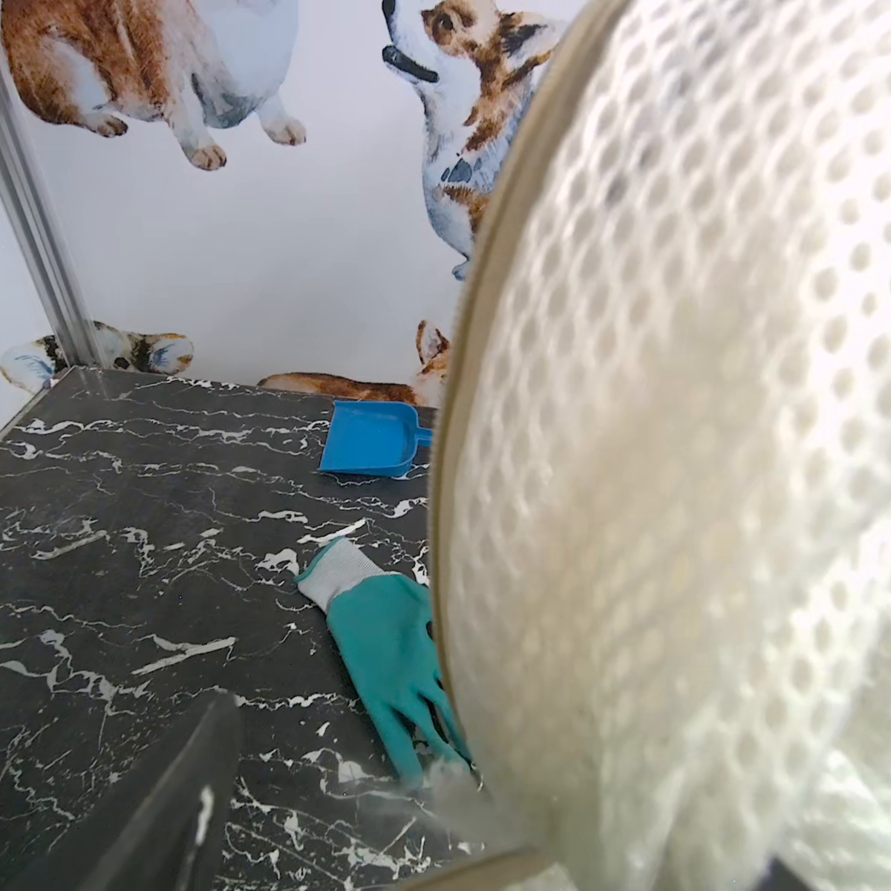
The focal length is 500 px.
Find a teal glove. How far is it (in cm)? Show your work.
Pixel: (372, 601)
Edge pixels: (337, 539), (454, 761)
Apparent size = √((454 - 337)² + (761 - 539)²) = 251 px
Real size ≈ 21.0 cm
Depth = focal length × real size / apparent size = 500 × 21.0 / 251 = 41.8 cm
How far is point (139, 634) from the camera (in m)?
0.432
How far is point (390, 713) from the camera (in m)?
0.395
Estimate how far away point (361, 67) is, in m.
0.514
